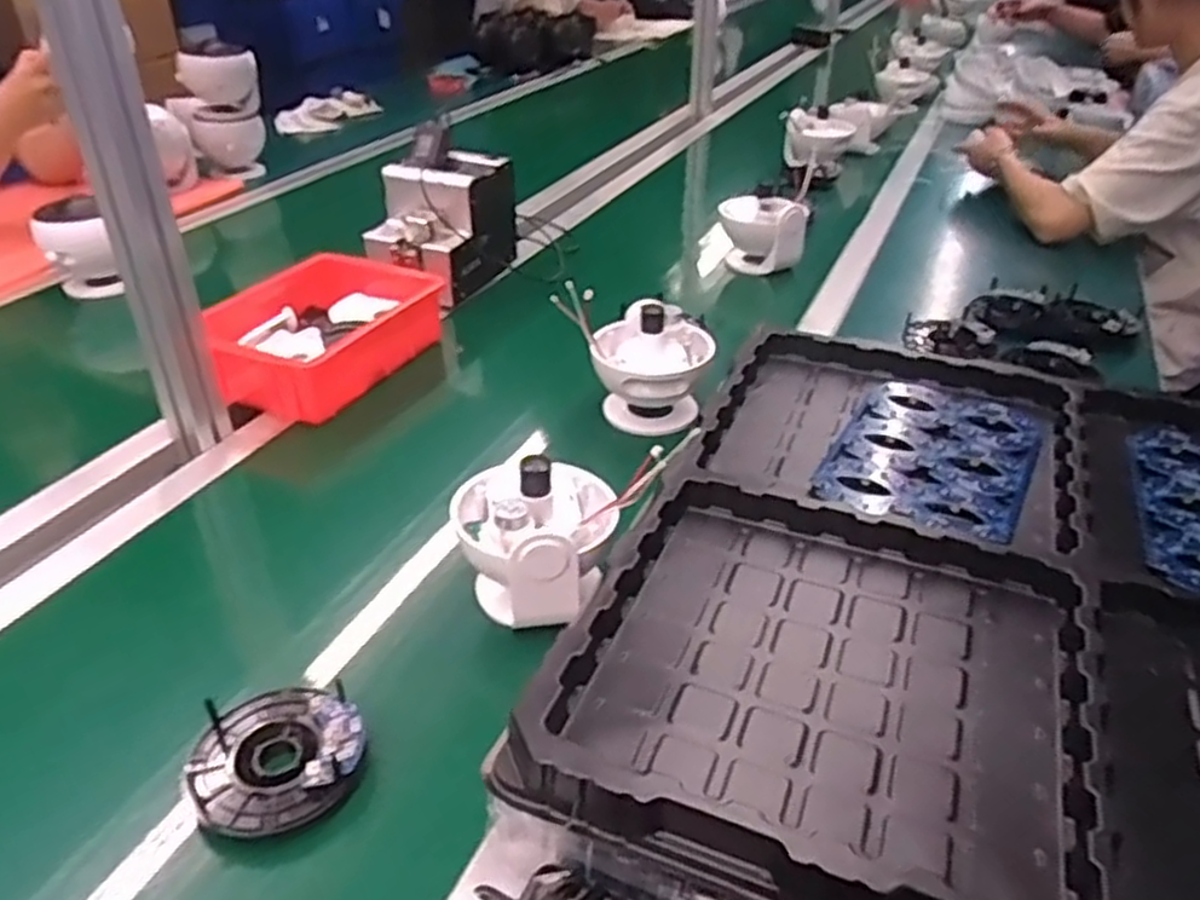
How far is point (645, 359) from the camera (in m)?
0.823
